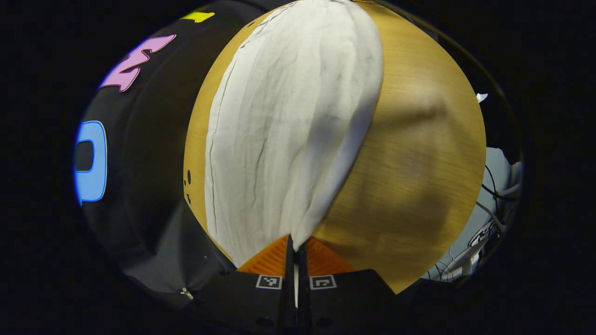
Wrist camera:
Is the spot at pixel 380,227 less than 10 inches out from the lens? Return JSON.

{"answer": true}

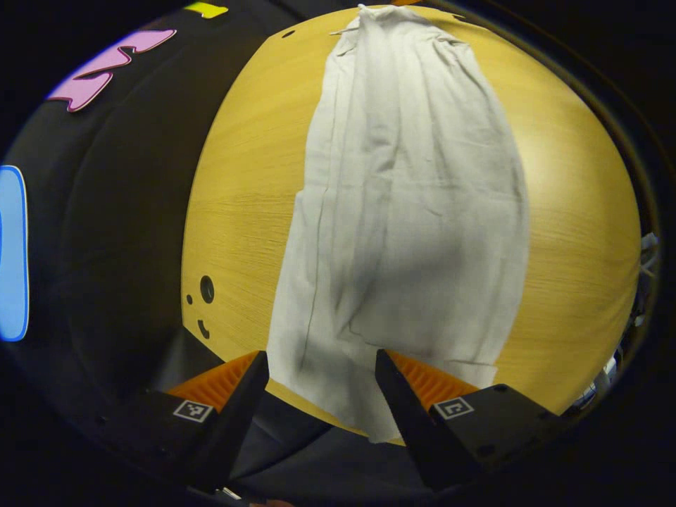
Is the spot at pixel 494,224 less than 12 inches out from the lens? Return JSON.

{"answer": true}

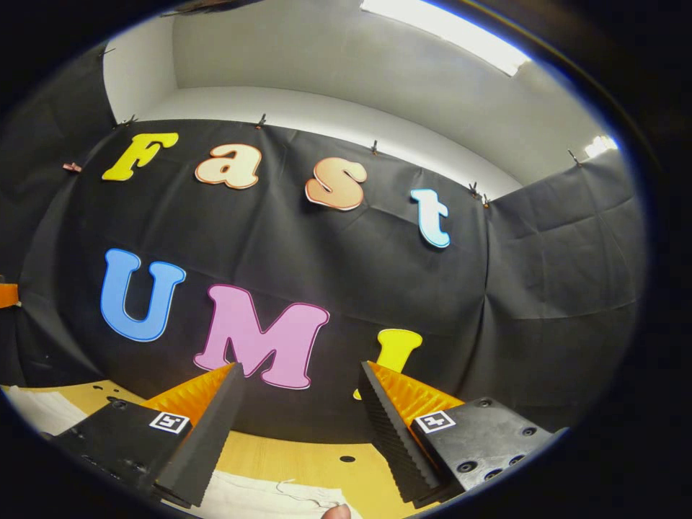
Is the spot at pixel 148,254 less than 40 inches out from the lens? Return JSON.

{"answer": true}

